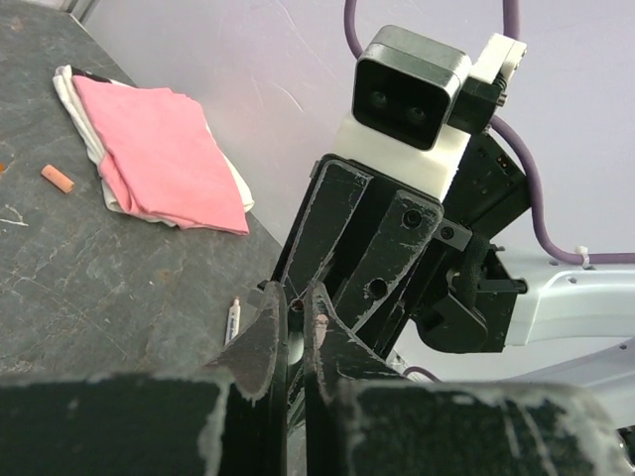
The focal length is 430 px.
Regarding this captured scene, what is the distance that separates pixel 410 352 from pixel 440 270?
51.1 centimetres

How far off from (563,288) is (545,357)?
0.461 m

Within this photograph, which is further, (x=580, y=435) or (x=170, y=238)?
(x=170, y=238)

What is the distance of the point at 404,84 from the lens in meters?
0.172

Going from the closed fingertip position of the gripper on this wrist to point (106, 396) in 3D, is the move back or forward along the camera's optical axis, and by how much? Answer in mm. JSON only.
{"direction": "back", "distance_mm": 117}

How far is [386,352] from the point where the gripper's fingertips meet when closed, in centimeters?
8.1

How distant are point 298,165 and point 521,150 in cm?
47.2

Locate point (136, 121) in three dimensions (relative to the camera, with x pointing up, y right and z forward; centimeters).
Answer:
(14.8, -23.0, 53.7)

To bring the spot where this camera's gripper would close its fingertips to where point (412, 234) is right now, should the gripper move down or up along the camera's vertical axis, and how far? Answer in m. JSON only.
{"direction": "up", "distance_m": 0.020}

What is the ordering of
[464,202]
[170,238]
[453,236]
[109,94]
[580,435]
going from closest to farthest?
[580,435], [453,236], [464,202], [170,238], [109,94]

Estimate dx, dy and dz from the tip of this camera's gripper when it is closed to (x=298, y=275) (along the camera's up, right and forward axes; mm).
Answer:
(3, -2, 34)

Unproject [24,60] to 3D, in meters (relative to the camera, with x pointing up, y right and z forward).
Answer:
(0.214, -0.354, 0.503)

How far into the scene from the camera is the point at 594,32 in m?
0.546

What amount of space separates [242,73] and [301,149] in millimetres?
150

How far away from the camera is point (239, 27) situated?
65.3 centimetres

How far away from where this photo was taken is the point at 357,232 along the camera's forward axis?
0.186 m

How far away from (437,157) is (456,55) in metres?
0.043

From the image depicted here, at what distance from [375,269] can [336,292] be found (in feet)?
0.062

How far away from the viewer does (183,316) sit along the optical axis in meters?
0.435

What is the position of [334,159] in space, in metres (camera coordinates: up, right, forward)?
(0.036, 0.008, 0.198)

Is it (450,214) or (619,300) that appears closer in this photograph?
(450,214)

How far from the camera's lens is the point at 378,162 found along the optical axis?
0.201 meters

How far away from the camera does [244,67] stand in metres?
0.670

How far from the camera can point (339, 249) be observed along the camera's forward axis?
186mm

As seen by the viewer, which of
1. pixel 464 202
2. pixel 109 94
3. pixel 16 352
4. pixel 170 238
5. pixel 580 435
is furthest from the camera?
pixel 109 94

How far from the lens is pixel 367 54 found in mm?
170

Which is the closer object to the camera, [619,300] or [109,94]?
[619,300]
